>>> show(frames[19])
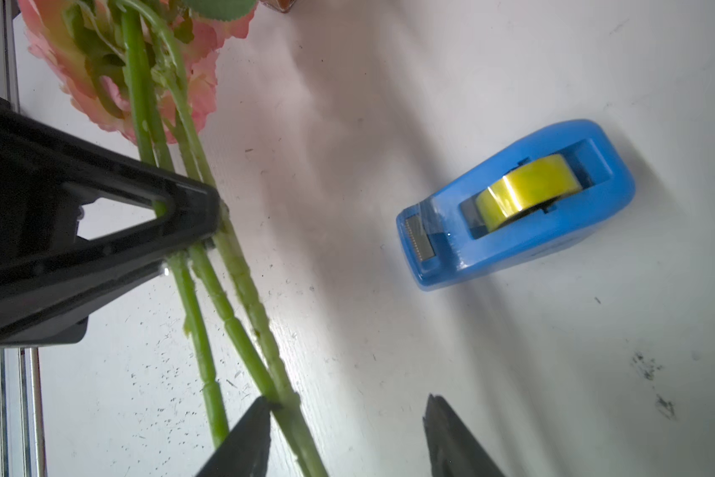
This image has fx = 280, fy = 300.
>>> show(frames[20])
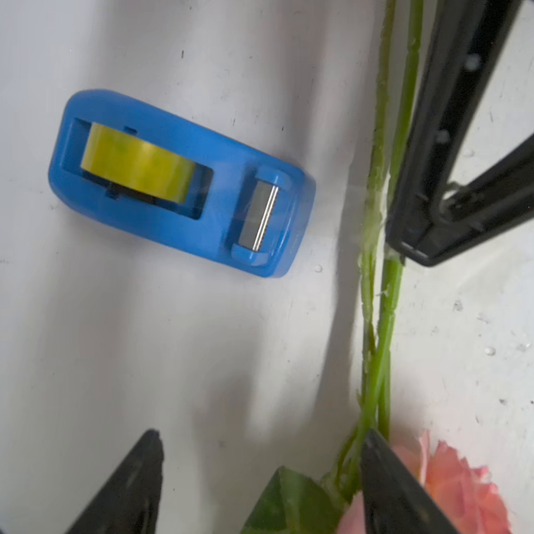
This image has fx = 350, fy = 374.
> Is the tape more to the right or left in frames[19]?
Right
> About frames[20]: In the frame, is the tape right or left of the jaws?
Left
